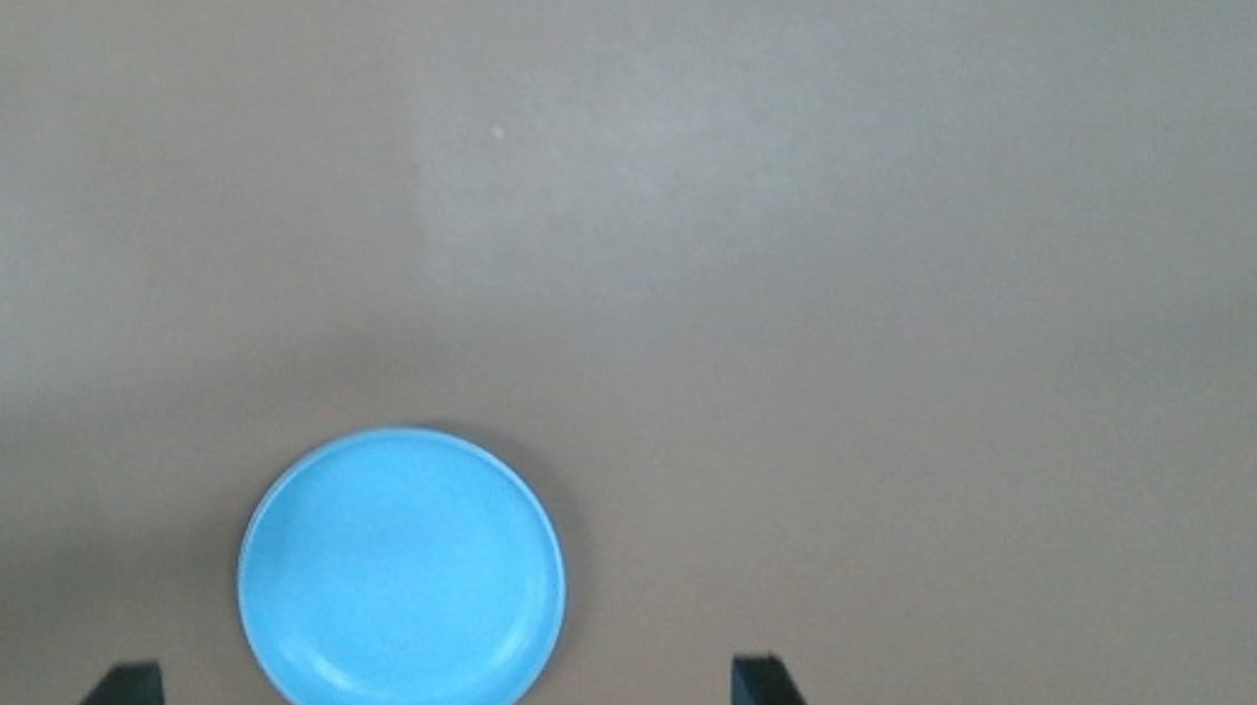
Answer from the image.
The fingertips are 43 centimetres off the work surface.
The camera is 59 centimetres above the work surface.
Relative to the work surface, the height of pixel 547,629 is 2 centimetres.
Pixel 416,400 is 0 centimetres above the work surface.
